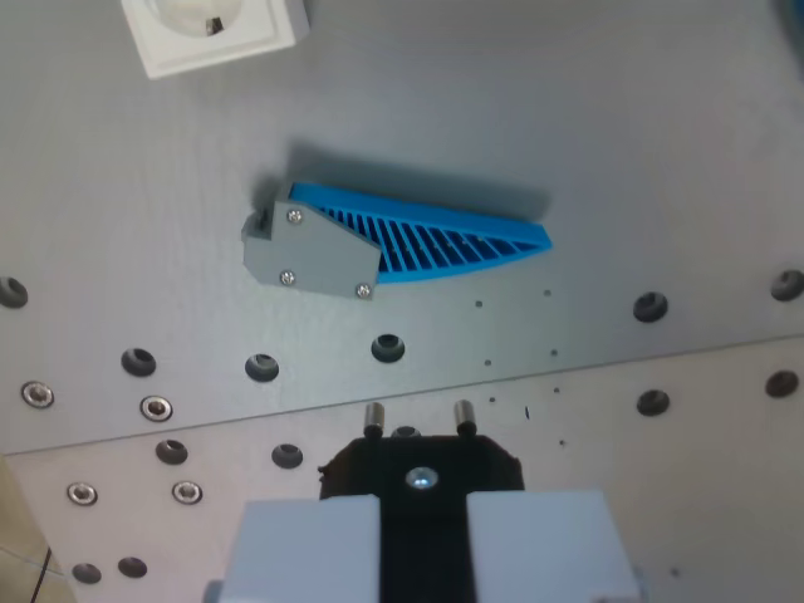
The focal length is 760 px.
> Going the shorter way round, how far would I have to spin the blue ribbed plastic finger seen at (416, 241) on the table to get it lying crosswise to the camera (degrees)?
10
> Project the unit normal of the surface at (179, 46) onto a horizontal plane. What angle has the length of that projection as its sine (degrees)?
7
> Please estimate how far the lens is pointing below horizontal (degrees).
63
